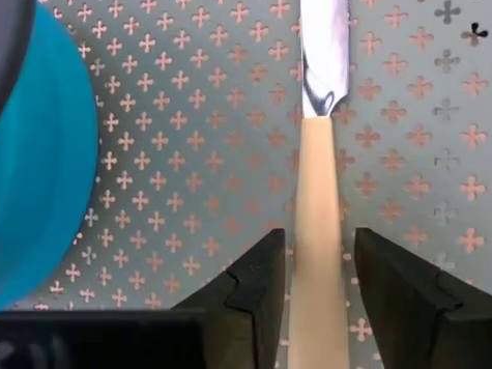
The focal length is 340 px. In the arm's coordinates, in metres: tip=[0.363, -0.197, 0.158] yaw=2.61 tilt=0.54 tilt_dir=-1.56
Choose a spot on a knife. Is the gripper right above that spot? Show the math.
Knife: at (318, 193)
Where the gripper would land: (318, 241)
Error right in the picture ≈ 0.000 m
Error up in the picture ≈ 0.015 m
Picture right, in the arm's axes = (cos(yaw), sin(yaw)) = (cos(2.61), sin(2.61)) = (-0.862, 0.507)
Picture up, in the arm's axes = (-sin(yaw), cos(yaw)) = (-0.507, -0.862)
Move = error right · picture right + error up · picture up = 0.000 · (-0.862, 0.507) + 0.015 · (-0.507, -0.862) = (-0.008, -0.013) m
Target = tip + move = (0.363, -0.197) + (-0.008, -0.013) = (0.355, -0.210) m
Length of the move = √((-0.008)² + (-0.013)²) = 0.015 m
Lined up (within 0.02 m)? 0.015 < 0.02, so yes
